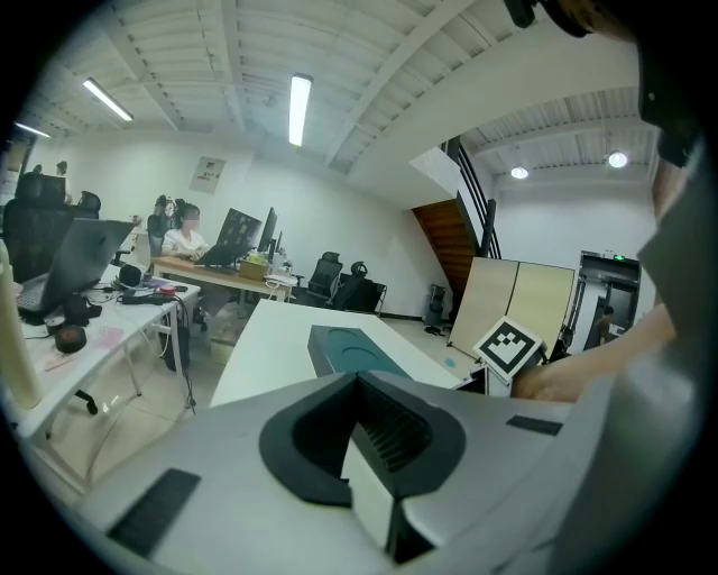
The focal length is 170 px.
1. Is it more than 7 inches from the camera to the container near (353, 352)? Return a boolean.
True
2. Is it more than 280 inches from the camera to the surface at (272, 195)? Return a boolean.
False
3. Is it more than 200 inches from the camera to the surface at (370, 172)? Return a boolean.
False
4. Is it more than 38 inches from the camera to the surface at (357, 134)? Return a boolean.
True
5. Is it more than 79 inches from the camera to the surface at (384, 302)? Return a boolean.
True
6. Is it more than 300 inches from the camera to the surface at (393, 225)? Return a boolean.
False
